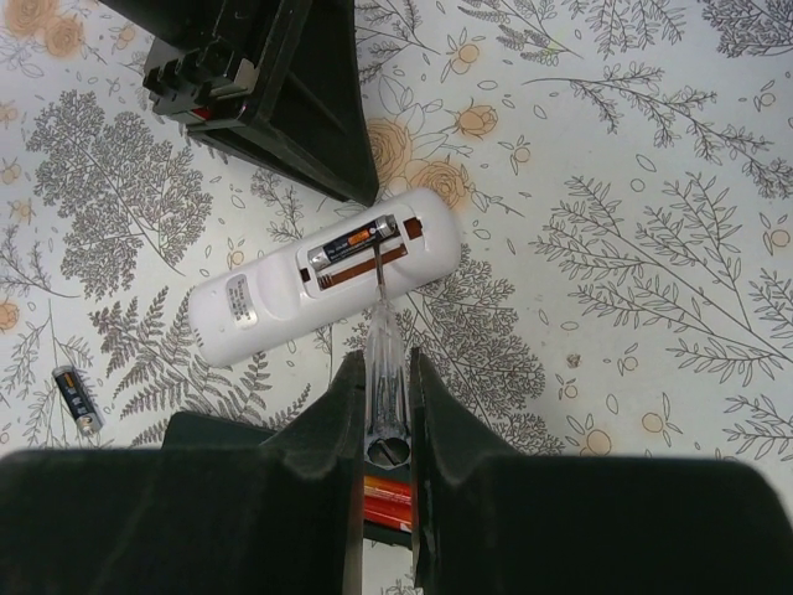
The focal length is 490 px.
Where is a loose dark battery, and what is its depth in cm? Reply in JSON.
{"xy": [74, 397], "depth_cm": 26.7}
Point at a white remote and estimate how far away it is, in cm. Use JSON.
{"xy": [267, 304], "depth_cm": 23.2}
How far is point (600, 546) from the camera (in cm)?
3.0
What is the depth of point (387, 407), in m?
0.120
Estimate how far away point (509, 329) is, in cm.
22.7
